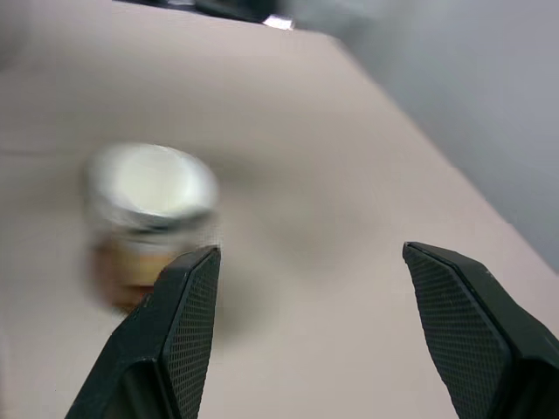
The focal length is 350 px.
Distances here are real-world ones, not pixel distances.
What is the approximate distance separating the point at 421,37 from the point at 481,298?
103.9cm

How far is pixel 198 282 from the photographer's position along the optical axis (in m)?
0.080

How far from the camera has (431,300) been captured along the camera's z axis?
0.284 ft

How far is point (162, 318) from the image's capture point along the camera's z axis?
0.066 meters

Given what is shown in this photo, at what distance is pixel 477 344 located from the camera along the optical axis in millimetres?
67

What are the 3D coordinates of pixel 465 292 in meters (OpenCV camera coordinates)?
(0.039, 0.017, 0.071)

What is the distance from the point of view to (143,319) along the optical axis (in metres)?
0.066

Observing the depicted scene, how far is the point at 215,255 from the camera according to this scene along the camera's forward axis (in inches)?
3.86

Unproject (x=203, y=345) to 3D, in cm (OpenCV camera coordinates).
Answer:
(-1.7, 3.2, 8.1)

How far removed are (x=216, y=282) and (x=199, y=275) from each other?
1.8 centimetres

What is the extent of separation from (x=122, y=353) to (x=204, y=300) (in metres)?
0.026

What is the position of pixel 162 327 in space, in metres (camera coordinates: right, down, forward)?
(-0.021, 0.022, 0.064)

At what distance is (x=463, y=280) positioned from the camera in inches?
2.92

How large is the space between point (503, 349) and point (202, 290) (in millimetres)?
62

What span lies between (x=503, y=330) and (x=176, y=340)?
60 millimetres

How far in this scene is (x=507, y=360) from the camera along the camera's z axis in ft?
0.195

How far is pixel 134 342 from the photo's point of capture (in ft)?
0.202
